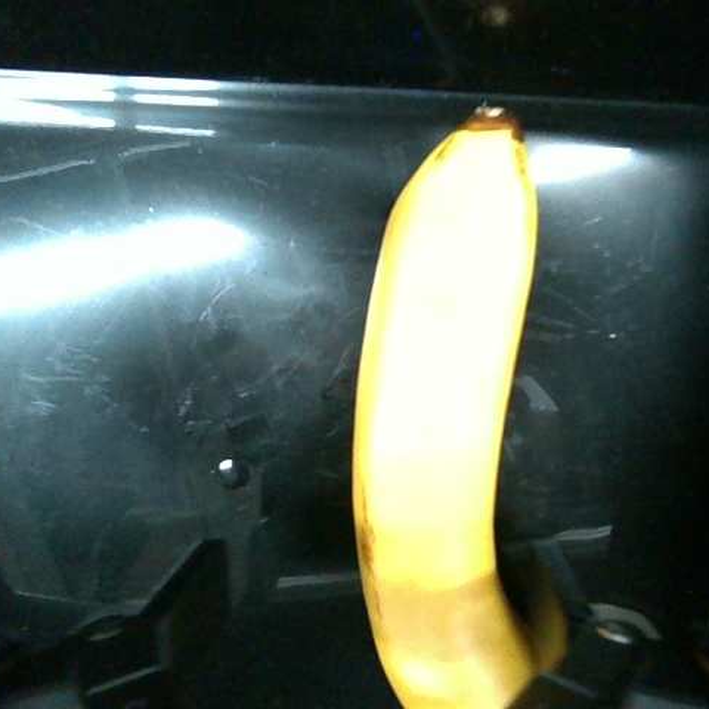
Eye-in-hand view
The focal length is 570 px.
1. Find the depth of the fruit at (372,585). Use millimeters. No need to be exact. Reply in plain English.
I'd estimate 130 mm.
